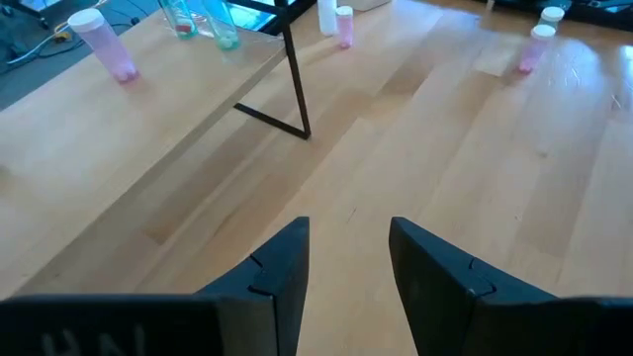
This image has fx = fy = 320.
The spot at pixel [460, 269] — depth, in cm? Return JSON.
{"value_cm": 7}
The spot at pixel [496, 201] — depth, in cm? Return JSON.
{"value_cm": 36}
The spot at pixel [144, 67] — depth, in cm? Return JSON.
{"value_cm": 33}
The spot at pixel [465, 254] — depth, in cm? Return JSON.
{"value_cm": 8}
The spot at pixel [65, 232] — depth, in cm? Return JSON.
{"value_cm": 22}
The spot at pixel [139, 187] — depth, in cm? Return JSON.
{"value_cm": 25}
